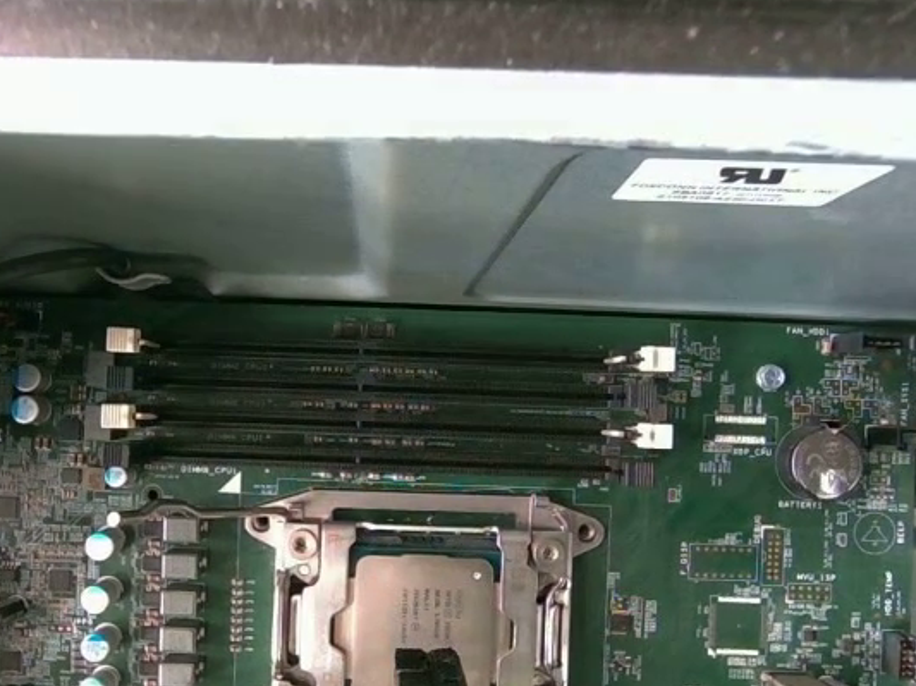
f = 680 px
**In terms of the image's left and right, which way does the coin battery @ <822, 461> go to reach the green board @ <681, 557>?
[1] right
[2] left**
2

**Is the coin battery @ <822, 461> wider than a width of 1 cm?
[1] Yes
[2] No**
1

